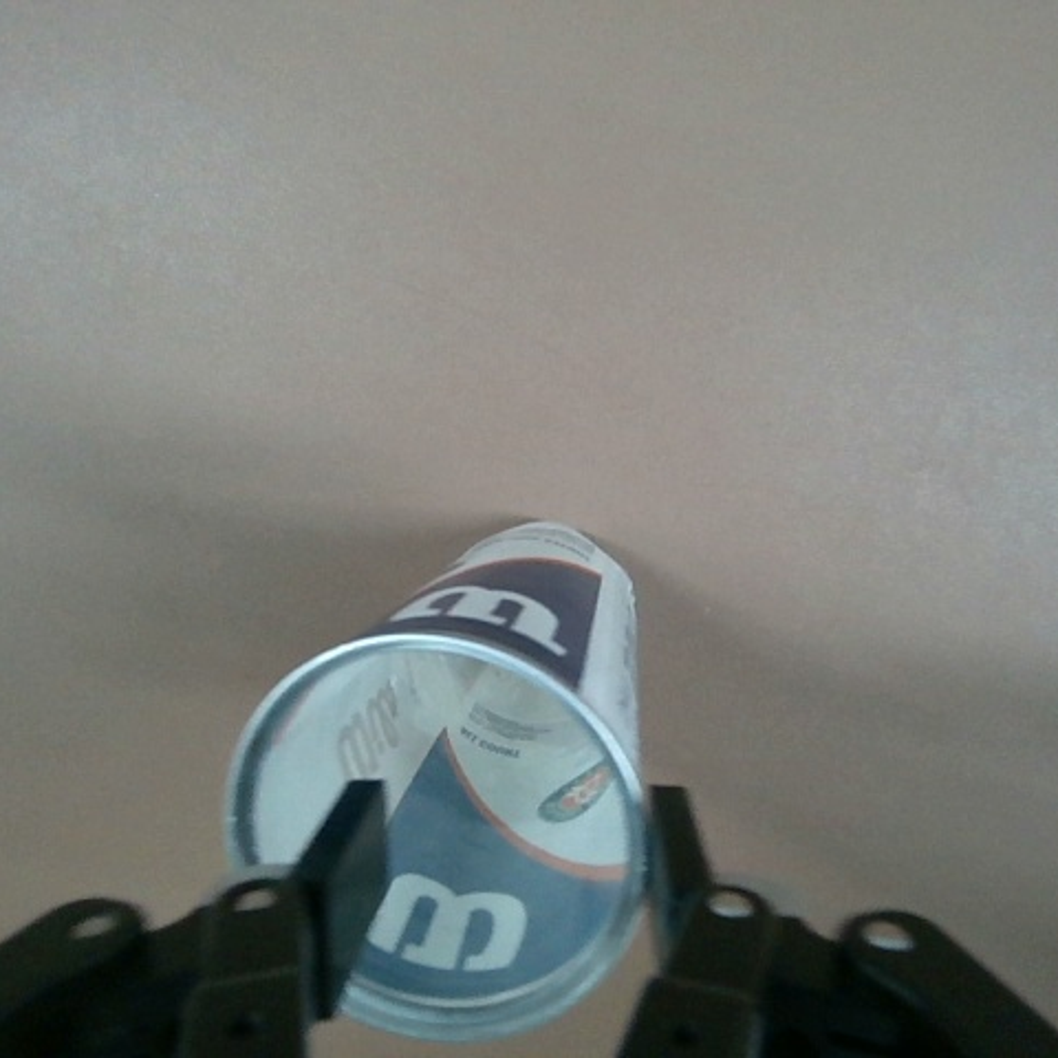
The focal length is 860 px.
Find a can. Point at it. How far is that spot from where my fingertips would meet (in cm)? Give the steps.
Where the fingertips would meet: pixel (515, 861), depth ≈ 16.4 cm
Can: pixel (486, 699), depth ≈ 23.3 cm
Ahead = object depth - fingertip depth = 23.3 - 16.4 = 6.9 cm
Right of the fingertips ≈ -1.2 cm
Down from the fingertips ≈ -1.8 cm
Distance = √(ahead² + right² + down²) = √(6.9² + (-1.2)² + (-1.8)²) = 7.2 cm
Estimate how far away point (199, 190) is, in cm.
33.6
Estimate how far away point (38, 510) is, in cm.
35.2
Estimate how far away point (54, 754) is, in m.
0.365
